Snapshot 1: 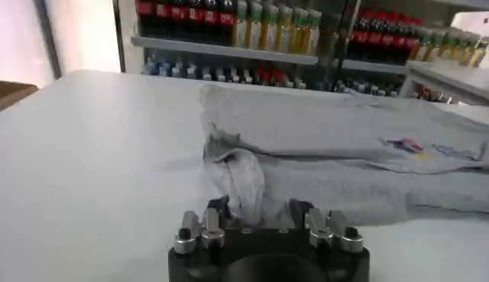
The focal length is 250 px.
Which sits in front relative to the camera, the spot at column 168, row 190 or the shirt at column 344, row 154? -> The spot at column 168, row 190
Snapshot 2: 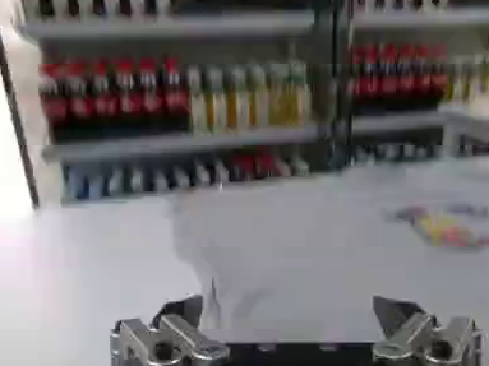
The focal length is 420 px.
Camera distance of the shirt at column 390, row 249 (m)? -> 0.464 m
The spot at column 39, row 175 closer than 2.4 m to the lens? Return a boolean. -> True
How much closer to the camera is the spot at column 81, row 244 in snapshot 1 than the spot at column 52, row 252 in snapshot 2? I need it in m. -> 0.326 m
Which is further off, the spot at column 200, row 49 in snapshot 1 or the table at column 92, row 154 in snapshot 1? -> The spot at column 200, row 49 in snapshot 1
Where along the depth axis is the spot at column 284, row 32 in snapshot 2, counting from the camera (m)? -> 1.730 m
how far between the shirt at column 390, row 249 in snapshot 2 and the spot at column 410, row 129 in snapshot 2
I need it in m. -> 1.457 m
